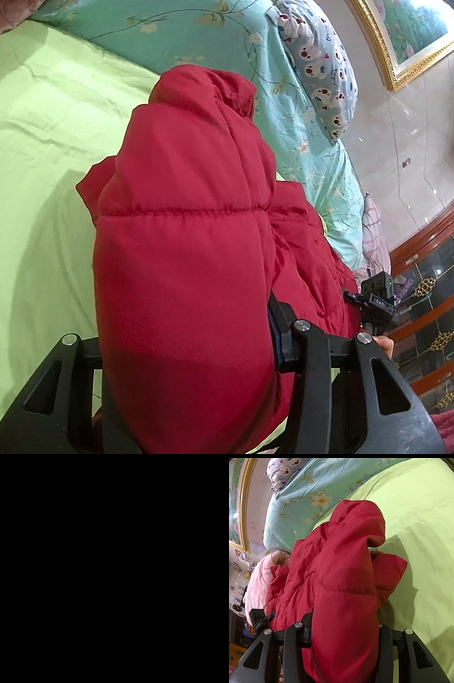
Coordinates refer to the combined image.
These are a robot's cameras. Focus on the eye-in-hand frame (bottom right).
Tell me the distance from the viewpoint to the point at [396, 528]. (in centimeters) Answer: The point at [396, 528] sits about 20.2 cm away.
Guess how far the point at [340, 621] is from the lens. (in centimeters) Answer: It's 6.3 cm away.
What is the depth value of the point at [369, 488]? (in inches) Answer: The camera is 12.4 in from the point at [369, 488].
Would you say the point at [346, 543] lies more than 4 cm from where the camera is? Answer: yes
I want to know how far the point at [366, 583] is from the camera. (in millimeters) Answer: Maybe 77 mm.
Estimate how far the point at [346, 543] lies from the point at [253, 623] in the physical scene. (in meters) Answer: roughly 0.433 m
